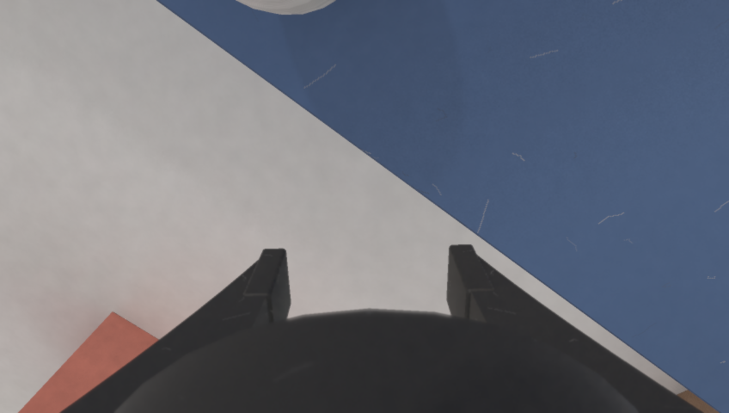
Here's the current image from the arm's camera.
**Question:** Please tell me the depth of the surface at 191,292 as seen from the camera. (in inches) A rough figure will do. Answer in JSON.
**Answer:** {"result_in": 66}

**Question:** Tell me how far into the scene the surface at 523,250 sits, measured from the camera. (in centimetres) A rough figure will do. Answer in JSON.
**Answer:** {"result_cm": 23}

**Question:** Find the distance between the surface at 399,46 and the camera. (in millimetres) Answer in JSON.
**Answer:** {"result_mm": 192}

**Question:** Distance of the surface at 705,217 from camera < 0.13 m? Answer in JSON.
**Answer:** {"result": false}

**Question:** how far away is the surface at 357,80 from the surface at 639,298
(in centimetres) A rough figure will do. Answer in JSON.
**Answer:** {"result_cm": 18}

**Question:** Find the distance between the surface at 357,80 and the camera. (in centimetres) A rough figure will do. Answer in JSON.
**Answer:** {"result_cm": 20}

